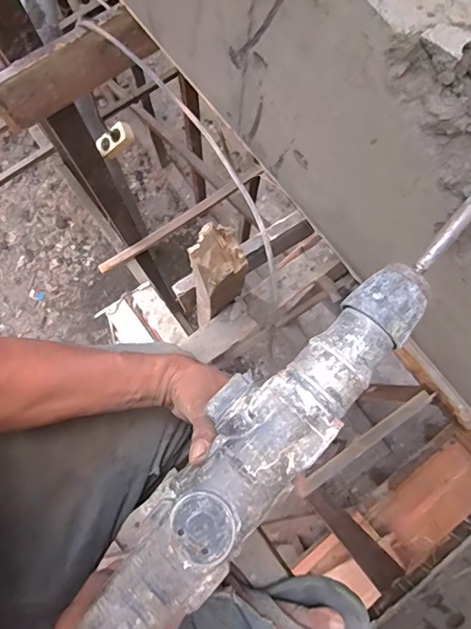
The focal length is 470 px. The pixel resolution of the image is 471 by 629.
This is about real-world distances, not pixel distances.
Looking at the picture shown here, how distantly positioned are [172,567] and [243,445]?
0.093 meters

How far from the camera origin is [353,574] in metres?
1.642

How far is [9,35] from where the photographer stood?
2.301 ft

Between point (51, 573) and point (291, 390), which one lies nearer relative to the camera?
point (291, 390)

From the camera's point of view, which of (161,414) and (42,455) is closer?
(42,455)

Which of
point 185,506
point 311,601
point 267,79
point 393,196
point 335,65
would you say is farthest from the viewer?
point 311,601

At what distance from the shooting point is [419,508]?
6.022ft

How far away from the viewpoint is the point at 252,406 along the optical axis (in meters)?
0.362

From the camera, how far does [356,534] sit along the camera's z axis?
1.333 meters

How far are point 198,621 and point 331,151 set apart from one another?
59.4 centimetres

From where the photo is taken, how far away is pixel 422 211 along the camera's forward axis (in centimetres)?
46.9

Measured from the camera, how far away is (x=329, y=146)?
1.759ft

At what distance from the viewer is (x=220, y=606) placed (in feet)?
2.068

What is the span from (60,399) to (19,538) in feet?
0.430

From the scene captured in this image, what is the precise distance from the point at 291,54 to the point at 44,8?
121.5 centimetres

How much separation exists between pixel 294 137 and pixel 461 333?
31.8 centimetres

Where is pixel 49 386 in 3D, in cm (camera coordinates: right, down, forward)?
(-16.3, 6.0, 41.0)

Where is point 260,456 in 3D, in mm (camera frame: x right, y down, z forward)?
(17, 99, 351)

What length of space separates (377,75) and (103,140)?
98.2 cm

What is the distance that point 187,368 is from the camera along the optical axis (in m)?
0.458

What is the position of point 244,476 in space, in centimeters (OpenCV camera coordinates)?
(0.5, 11.3, 35.1)

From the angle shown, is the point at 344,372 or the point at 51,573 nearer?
the point at 344,372

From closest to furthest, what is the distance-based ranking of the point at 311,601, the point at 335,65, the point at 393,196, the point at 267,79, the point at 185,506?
the point at 185,506, the point at 335,65, the point at 393,196, the point at 267,79, the point at 311,601
